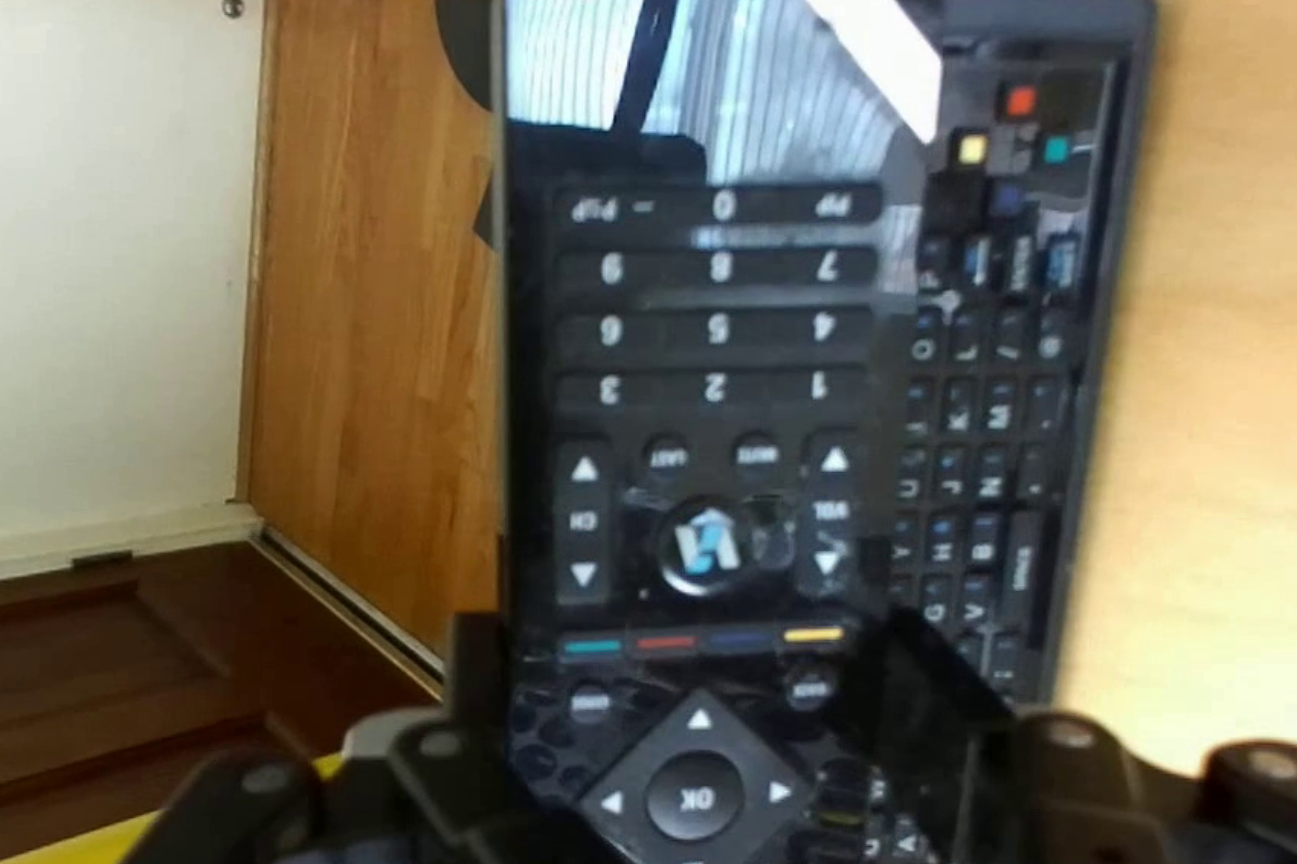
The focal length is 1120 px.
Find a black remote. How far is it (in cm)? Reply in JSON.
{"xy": [807, 280], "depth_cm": 14.4}
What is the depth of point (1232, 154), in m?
0.147
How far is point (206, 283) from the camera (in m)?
2.040
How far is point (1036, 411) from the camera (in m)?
0.154
